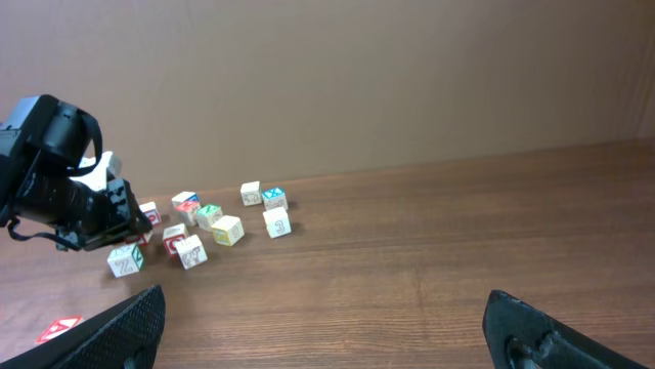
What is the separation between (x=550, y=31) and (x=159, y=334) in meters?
0.662

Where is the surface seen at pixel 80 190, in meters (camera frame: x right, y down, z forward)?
(-0.280, 0.007, 0.378)

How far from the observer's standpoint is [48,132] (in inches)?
13.35

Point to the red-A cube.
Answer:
[59, 328]

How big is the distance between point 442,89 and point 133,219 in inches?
20.41

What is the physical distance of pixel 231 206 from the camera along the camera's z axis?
57.9 centimetres

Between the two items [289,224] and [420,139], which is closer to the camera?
[289,224]

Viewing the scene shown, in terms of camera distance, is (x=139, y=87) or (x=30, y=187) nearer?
(x=30, y=187)

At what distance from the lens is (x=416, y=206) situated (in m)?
0.494

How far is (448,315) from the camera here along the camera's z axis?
0.311m

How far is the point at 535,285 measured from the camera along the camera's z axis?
0.329 m

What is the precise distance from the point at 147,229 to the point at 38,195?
0.169 meters

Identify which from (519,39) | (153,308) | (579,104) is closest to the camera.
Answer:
(153,308)

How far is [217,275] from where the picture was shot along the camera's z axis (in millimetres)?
413

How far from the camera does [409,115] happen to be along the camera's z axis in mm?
593

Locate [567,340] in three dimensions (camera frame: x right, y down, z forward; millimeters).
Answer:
(48, 31, 65)

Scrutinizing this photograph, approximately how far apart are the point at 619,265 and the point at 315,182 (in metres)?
0.434

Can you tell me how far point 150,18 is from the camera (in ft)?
1.756
